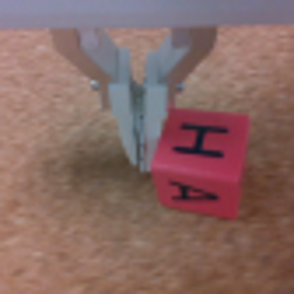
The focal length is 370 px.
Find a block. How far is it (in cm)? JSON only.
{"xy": [197, 166], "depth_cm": 14.3}
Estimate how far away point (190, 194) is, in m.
0.157
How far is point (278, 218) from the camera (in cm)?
16.4
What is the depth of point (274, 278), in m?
0.150
